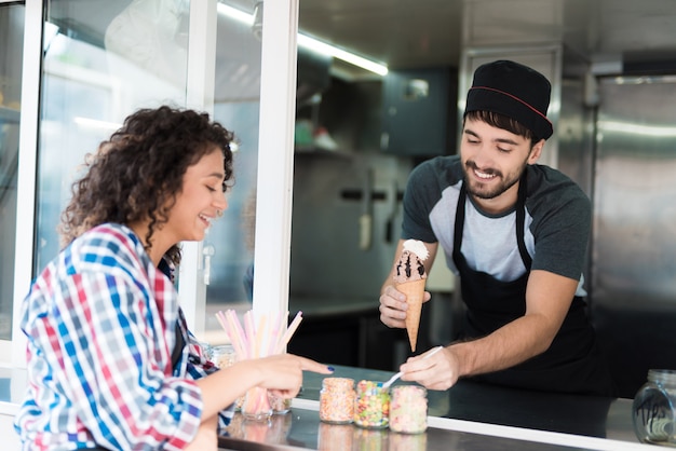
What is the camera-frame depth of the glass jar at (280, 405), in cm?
186.9
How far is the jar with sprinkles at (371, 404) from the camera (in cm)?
171.8
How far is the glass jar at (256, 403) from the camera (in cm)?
178.5
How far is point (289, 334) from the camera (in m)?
1.770
